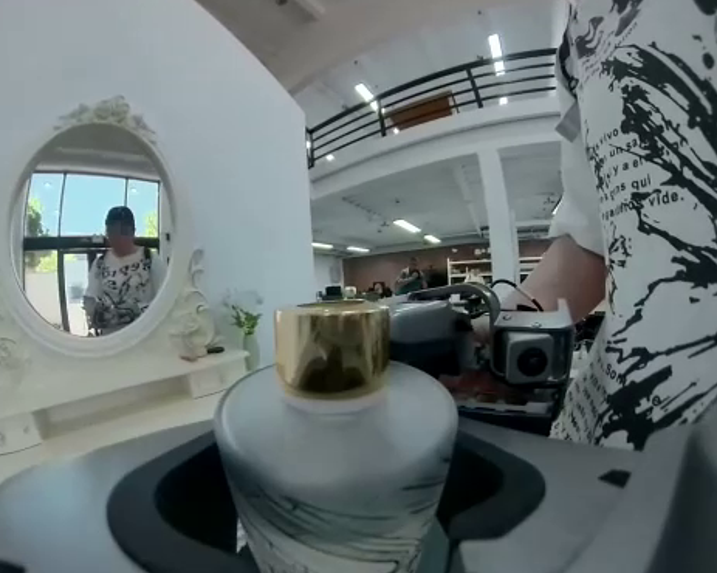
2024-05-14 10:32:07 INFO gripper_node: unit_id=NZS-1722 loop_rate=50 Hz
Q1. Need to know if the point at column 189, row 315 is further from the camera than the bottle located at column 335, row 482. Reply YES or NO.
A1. YES

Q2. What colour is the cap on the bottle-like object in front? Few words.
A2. Shiny gold

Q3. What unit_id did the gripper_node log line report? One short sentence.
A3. The unit_id reported is NZS-1722.

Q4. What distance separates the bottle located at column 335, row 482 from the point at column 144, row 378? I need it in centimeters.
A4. 59.9 cm

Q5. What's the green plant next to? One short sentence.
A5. The plant is next to the white shelf below the mirror.

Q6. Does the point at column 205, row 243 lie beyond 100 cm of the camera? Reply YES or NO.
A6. NO

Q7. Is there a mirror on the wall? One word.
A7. Yes

